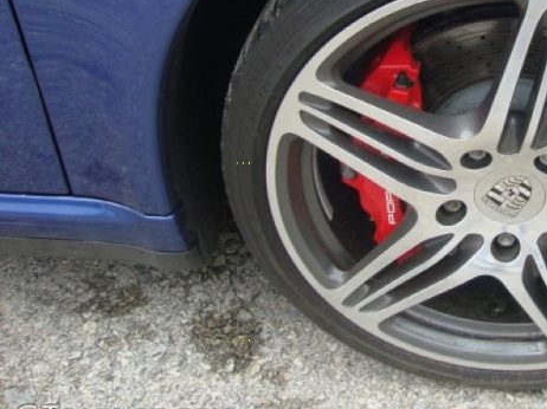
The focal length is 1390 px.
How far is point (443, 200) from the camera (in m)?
1.562
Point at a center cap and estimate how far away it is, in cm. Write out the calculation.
Pixel: (509, 196)
Edges: (475, 193), (545, 197)
Apparent size = √((545 − 475)² + (197 − 193)²) = 70 px
Real size ≈ 7.8 cm
Distance from the camera = focal length × real size / apparent size = 1390 × 7.8 / 70 = 154.9 cm
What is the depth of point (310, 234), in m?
1.634
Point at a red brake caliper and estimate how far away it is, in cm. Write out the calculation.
Pixel: (401, 91)
Edges: (375, 242), (401, 30)
Apparent size = √((401 − 375)² + (242 − 30)²) = 214 px
Real size ≈ 24.9 cm
Distance from the camera = focal length × real size / apparent size = 1390 × 24.9 / 214 = 161.7 cm
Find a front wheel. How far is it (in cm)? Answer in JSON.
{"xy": [513, 134], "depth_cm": 153.2}
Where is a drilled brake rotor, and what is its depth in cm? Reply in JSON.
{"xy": [483, 59], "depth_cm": 164.0}
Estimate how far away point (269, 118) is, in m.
1.515
